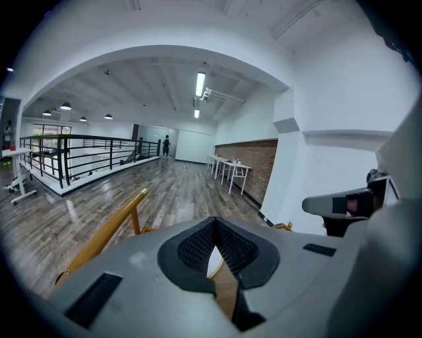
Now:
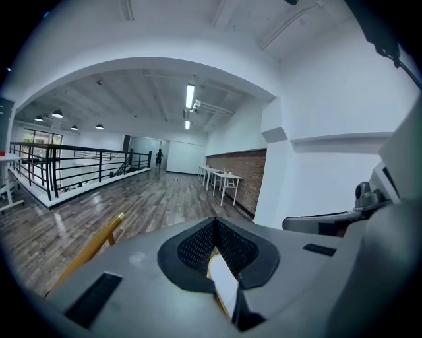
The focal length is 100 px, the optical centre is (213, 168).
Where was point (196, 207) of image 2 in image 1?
[205, 194]
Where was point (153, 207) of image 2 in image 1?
[163, 193]
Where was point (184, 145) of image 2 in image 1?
[193, 134]
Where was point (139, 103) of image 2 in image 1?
[148, 92]
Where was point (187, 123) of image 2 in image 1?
[196, 111]
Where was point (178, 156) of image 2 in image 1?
[187, 145]
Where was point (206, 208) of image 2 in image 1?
[215, 195]
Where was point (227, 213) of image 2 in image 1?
[234, 201]
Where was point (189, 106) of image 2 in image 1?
[199, 94]
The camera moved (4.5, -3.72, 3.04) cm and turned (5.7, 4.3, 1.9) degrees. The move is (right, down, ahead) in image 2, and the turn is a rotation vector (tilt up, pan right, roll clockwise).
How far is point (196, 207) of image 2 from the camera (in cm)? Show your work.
Same point in image 1: (205, 194)
Lens distortion: small
With the camera's turn undone = (205, 194) rotated by (-5.7, -4.3, -1.9) degrees = (198, 206)
Parallax in x = 198 - 196 = 2 px, too small to triangulate
Depth by eye: about 207.2 cm
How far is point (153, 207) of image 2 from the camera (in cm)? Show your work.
Same point in image 1: (163, 193)
Lens distortion: too large to triangulate
Depth by eye: about 171.5 cm
